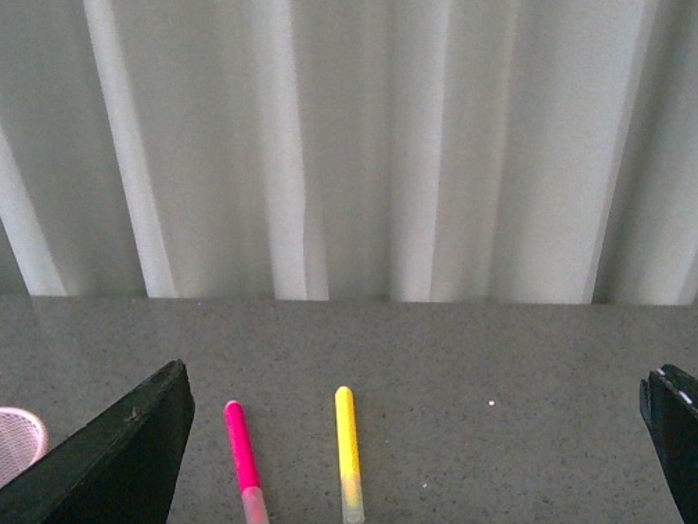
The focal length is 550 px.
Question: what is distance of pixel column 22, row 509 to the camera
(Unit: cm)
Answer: Somewhere near 6.6 cm.

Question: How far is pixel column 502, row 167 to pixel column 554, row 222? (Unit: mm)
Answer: The distance is about 85 mm.

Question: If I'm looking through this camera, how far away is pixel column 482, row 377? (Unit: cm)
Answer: Approximately 52.8 cm.

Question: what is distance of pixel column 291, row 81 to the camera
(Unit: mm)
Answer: It's about 516 mm away.

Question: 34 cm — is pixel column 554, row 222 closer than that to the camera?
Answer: no

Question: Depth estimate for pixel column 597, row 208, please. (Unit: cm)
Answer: Its depth is about 57.0 cm.

